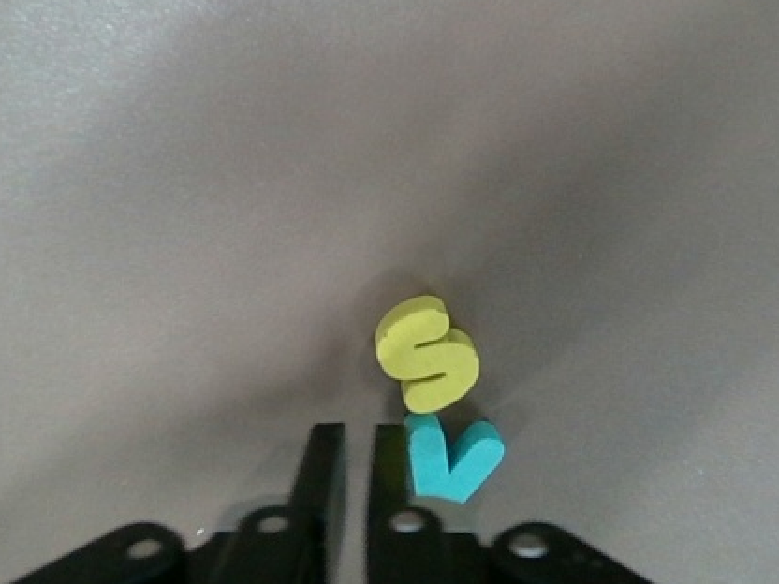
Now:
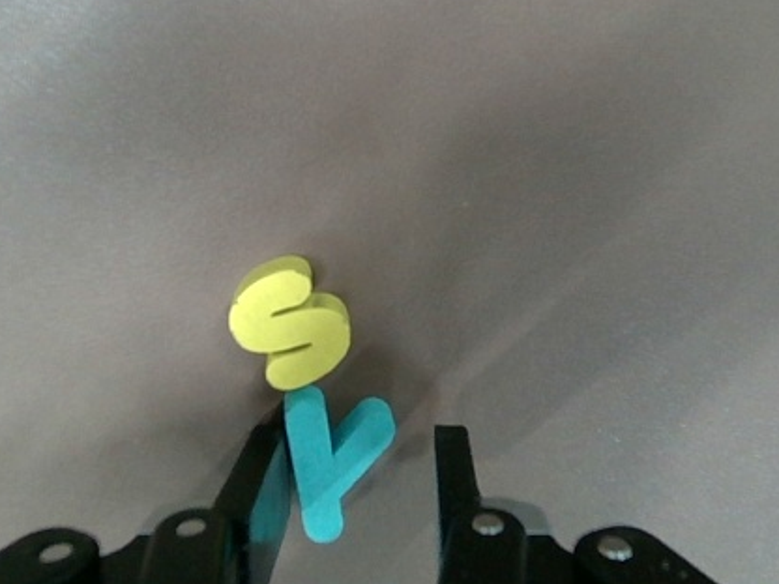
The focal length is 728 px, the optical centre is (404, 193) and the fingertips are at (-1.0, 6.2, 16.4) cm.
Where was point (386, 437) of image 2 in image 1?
[496, 457]
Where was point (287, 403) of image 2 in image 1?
[410, 424]
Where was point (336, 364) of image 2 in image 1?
[465, 392]
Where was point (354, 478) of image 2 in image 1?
[468, 494]
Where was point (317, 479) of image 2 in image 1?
[436, 493]
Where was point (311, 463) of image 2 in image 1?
[431, 479]
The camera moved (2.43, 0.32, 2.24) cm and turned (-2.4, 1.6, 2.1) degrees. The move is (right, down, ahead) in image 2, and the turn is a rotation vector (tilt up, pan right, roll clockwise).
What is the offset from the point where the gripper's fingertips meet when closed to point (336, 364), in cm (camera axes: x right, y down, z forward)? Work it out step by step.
Same point in image 1: (465, 392)
Lens distortion: small
Corrected for the turn = (465, 392) rotated by (2.4, -1.6, -2.1) degrees = (451, 357)
Disparity in x = 451 - 336 = 115 px
Pixels from centre = 451 - 404 = 47 px
Depth = (focal length · move right - pixels from centre · move ahead) / disparity = (728 · 2.43 - 47 · 2.24) / 115 = (1769.04 - 105.28) / 115 = 1663.76 / 115 = 14.5 cm
Right of the camera = (x - centre x) · depth / focal length = (336 - 404) · 14.5 / 728 = -1.4 cm
Down from the camera = (y - centre y) · depth / focal length = (364 - 193) · 14.5 / 728 = 3.4 cm
From the fingertips = (right, down, depth) - fingertips = (-1.4, 3.4, 14.5) - (-1.0, 6.2, 16.4) = (-0.4, -2.8, -1.9) cm
Between the fingers? no
